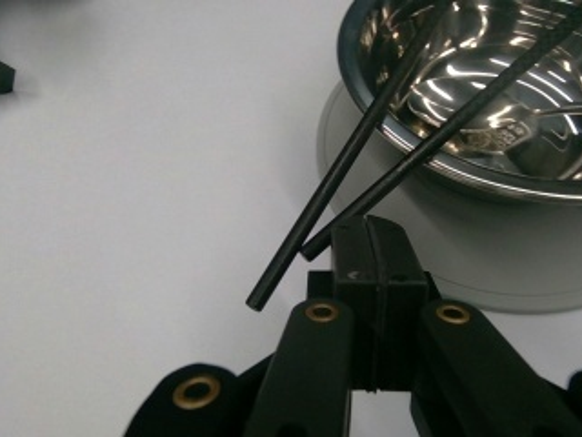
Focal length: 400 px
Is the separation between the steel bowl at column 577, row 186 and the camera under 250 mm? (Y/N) Y
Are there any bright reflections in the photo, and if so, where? Yes, bright streaks of light reflect off the inside of the metal bowl.
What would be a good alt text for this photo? A black robot gripper near two dark sticks resting on a shiny metal bowl on a white surface.
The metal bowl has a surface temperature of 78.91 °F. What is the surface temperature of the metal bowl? The metal bowl's surface temperature is 78.91 °F.
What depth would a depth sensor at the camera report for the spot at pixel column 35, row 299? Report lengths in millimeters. 167
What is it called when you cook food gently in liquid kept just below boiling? Simmering
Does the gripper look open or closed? It looks closed.
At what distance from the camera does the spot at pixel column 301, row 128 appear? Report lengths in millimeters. 194
